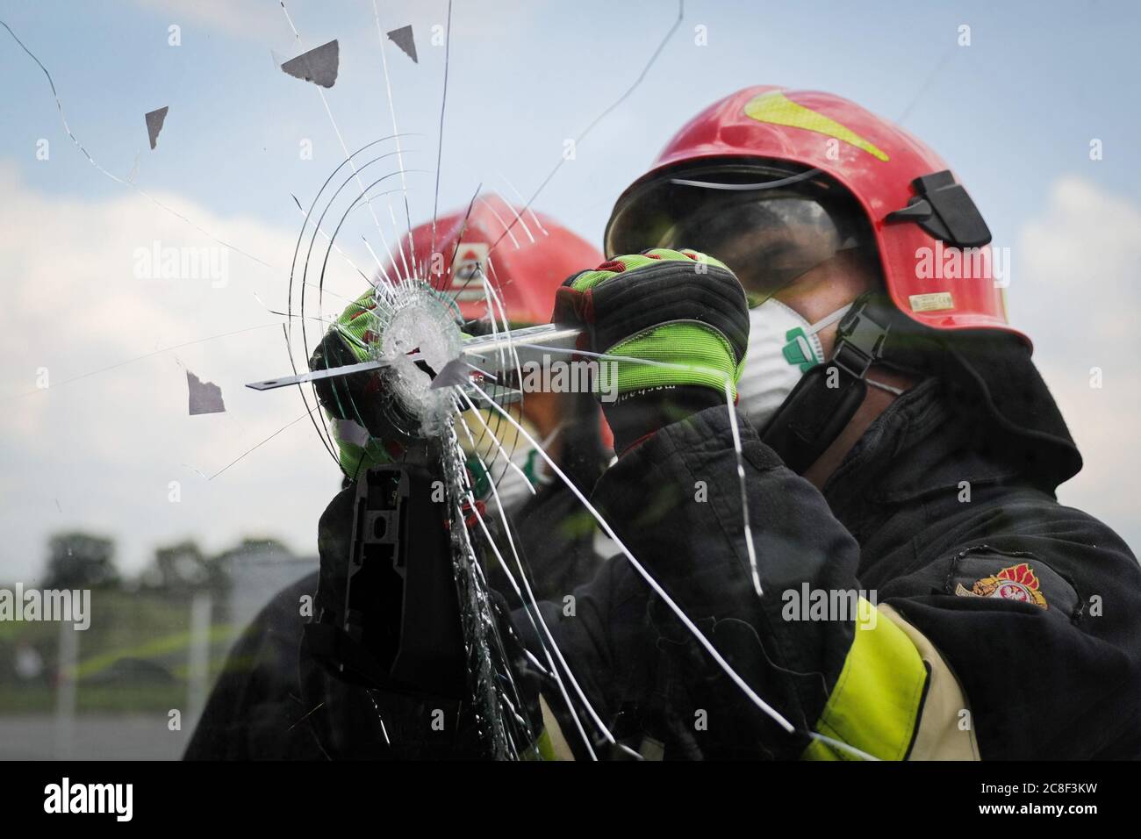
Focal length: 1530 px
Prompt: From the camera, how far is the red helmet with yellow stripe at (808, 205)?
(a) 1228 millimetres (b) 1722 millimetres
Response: a

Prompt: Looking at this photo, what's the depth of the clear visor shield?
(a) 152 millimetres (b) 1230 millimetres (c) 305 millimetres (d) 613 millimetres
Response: b

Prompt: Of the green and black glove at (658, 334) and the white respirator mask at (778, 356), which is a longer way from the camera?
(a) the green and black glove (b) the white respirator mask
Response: b

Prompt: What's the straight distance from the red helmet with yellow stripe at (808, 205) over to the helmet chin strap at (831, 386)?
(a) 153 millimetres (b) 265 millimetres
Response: a

